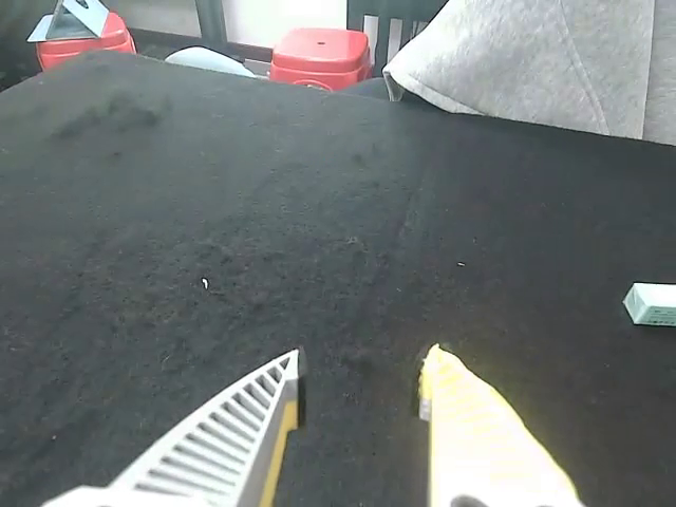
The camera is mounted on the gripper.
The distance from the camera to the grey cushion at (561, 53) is 14.2 in.
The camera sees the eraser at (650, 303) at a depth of 9.3 in.
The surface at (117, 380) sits 8.5 in from the camera.
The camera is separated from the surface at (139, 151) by 13.2 in.
